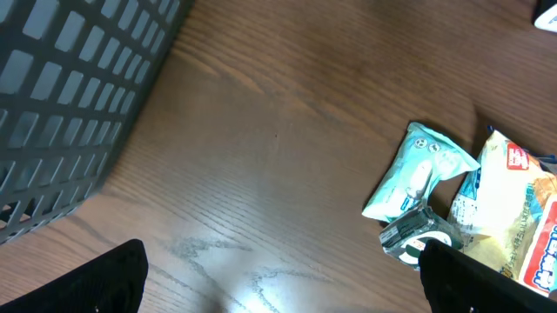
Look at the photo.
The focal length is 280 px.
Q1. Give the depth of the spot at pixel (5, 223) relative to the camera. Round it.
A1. 0.22 m.

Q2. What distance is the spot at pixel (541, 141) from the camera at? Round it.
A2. 0.33 m.

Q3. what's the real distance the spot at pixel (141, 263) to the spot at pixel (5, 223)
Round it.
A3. 0.21 m.

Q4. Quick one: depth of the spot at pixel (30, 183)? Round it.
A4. 0.21 m.

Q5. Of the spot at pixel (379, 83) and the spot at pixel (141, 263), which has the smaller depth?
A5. The spot at pixel (141, 263).

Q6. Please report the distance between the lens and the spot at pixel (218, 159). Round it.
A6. 0.35 m.

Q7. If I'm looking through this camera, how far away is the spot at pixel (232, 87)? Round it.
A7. 0.35 m.

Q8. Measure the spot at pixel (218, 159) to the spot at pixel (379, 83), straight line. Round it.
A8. 0.22 m.

